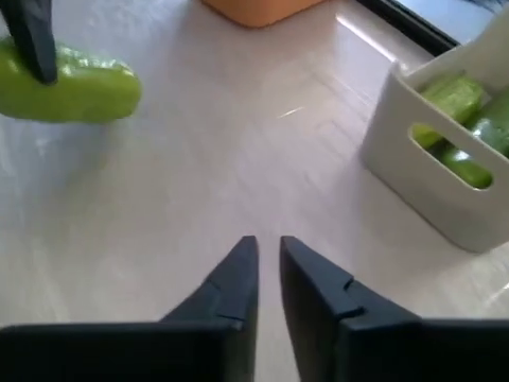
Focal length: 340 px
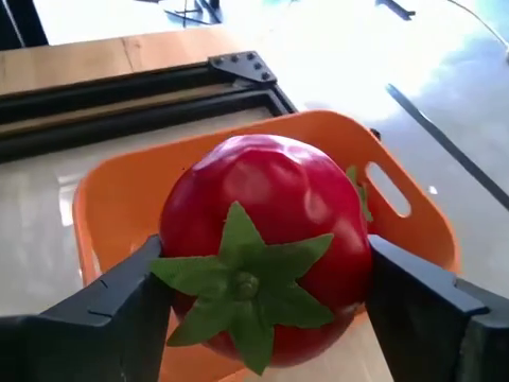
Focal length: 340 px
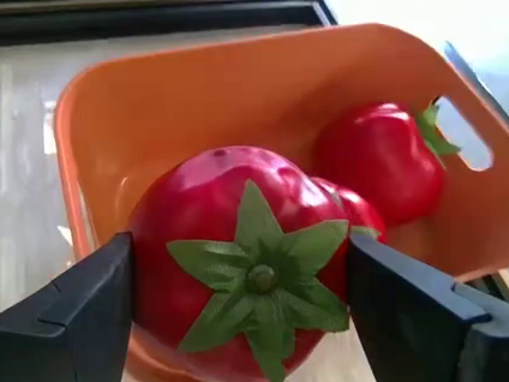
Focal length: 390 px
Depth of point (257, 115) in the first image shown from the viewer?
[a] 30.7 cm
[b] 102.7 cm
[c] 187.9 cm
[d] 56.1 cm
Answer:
[a] 30.7 cm
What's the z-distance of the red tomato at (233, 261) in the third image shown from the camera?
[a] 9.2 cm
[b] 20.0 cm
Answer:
[a] 9.2 cm
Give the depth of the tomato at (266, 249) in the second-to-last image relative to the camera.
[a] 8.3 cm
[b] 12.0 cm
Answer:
[a] 8.3 cm
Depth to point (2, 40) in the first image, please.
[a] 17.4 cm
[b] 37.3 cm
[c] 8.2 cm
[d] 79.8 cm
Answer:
[a] 17.4 cm
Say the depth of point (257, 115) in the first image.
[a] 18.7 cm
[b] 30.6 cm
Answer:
[b] 30.6 cm
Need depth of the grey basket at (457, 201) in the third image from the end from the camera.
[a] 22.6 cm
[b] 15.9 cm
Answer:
[a] 22.6 cm
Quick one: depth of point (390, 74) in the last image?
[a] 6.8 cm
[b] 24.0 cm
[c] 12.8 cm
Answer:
[b] 24.0 cm
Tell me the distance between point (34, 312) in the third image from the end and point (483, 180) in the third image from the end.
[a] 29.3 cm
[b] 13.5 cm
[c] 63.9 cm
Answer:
[a] 29.3 cm
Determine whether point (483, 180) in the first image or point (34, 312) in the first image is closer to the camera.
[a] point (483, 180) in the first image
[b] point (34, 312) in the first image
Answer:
[b] point (34, 312) in the first image
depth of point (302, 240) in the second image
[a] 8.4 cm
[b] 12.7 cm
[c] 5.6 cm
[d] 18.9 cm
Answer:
[a] 8.4 cm
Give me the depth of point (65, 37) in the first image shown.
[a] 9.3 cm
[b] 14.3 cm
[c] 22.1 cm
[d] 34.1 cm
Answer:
[d] 34.1 cm
